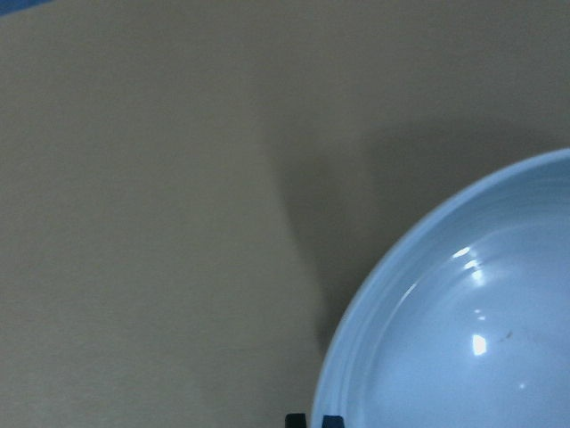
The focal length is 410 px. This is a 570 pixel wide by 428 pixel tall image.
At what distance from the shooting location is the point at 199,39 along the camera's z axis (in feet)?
0.51

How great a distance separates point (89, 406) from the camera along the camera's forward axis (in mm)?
178

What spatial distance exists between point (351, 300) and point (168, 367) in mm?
84

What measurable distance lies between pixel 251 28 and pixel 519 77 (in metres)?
0.11

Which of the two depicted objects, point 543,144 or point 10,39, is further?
point 543,144

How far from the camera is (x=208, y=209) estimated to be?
169 millimetres

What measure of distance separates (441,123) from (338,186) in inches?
1.97

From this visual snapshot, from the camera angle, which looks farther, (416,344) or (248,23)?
(416,344)

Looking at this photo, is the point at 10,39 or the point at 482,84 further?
the point at 482,84

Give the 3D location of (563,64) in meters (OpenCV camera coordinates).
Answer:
(0.117, -0.064, 0.173)

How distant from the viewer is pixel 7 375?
0.17m

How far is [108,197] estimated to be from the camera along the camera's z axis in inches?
6.46

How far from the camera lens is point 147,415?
181 mm

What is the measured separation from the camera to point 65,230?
0.540ft

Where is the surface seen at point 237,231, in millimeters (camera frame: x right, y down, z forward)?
(-20, 6, 172)

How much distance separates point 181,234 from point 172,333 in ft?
0.14

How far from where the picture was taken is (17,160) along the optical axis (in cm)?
15.8

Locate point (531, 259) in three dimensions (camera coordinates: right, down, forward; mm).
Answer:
(104, 18, 175)

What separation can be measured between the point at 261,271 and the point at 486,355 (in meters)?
0.10

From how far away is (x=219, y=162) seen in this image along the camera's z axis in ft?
0.54

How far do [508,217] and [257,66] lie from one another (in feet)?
0.39
